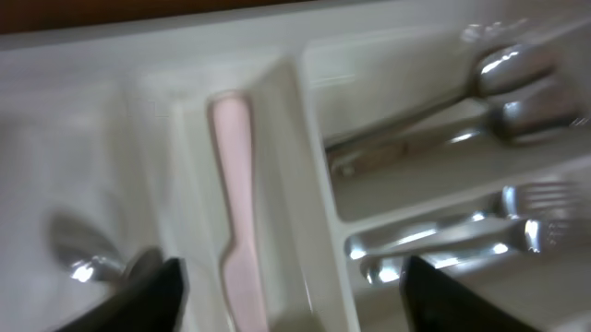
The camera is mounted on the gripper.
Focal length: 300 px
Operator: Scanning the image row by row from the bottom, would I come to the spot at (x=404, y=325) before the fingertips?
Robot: Yes.
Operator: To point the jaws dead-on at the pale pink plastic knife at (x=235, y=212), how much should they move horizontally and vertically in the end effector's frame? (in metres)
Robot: You'd move 0.040 m to the left and 0.042 m down.
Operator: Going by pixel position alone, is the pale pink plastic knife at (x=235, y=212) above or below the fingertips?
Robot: The pale pink plastic knife at (x=235, y=212) appears above the fingertips in the picture.
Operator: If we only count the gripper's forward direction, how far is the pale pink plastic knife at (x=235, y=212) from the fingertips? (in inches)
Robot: Approx. 3.7 in.
